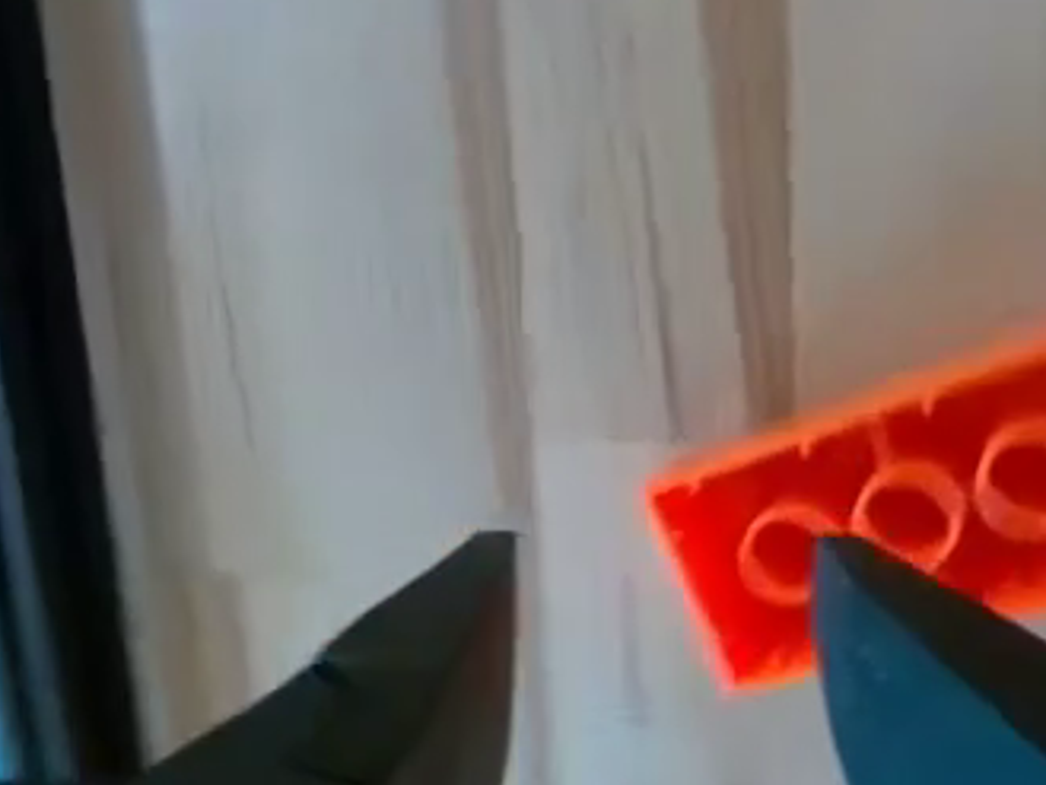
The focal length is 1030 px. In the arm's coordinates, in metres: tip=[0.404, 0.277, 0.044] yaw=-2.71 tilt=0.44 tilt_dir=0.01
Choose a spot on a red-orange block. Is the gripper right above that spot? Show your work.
Red-orange block: at (933, 491)
Where the gripper would land: (753, 518)
Gap right in the picture ≈ 0.022 m
Gap up in the picture ≈ 0.005 m
Picture right, in the arm's axes = (cos(yaw), sin(yaw)) = (cos(-2.71), sin(-2.71)) = (-0.908, -0.418)
Picture up, in the arm's axes = (-sin(yaw), cos(yaw)) = (0.418, -0.908)
Move = gap right * picture right + gap up * picture up = 0.022 * (-0.908, -0.418) + 0.005 * (0.418, -0.908) = (-0.018, -0.014) m
Goal = tip + move = (0.404, 0.277) + (-0.018, -0.014) = (0.386, 0.263) m
Length of the move = sqrt((-0.018)^2 + (-0.014)^2) = 0.023 m
Lined up (within 0.02 m)? 0.023 >= 0.02, so no
